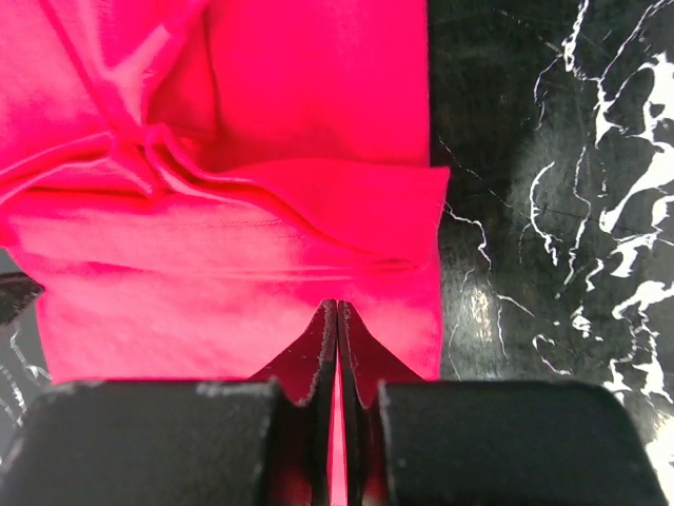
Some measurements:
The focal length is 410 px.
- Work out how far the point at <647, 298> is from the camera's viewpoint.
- 157 mm.
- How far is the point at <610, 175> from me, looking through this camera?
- 145 mm.
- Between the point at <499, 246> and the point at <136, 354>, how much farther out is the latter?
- 62 mm.
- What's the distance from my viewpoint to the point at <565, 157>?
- 147 mm.
